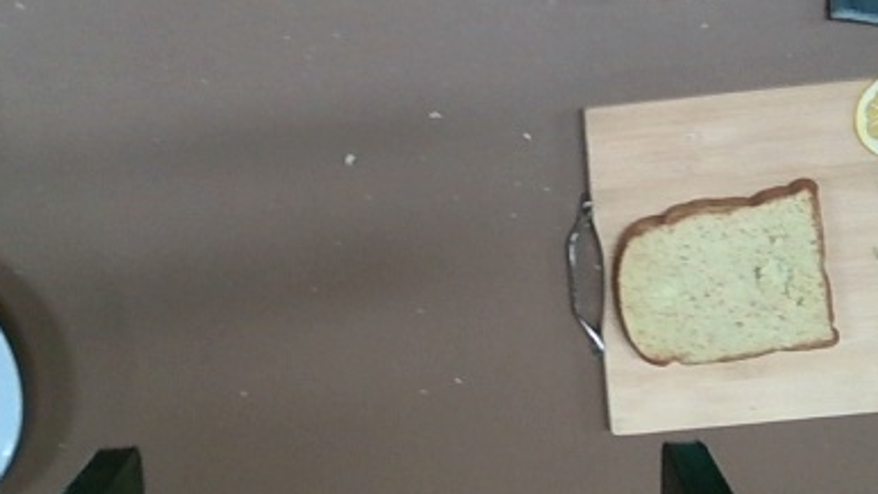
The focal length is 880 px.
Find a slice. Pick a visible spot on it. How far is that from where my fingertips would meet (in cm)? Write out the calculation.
Where the fingertips would meet: pixel (405, 458), depth ≈ 16.4 cm
Slice: pixel (722, 282), depth ≈ 60.1 cm
Ahead = object depth − fingertip depth = 60.1 − 16.4 = 43.7 cm
Right of the fingertips ≈ 18.8 cm
Down from the fingertips ≈ 3.8 cm
Straight-line distance = √(ahead² + right² + down²) = √(43.7² + 18.8² + 3.8²) = 47.7 cm
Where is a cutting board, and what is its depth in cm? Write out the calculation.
Pixel: (722, 146)
Edge pixels: (791, 89), (820, 414)
Apparent span = √((820 − 791)² + (414 − 89)²) = 326 px
Real span ≈ 23.2 cm
Distance = focal length × real span / apparent span = 880 × 23.2 / 326 = 62.6 cm
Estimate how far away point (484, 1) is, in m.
0.585
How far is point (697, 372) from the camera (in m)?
0.612
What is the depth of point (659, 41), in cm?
58.7
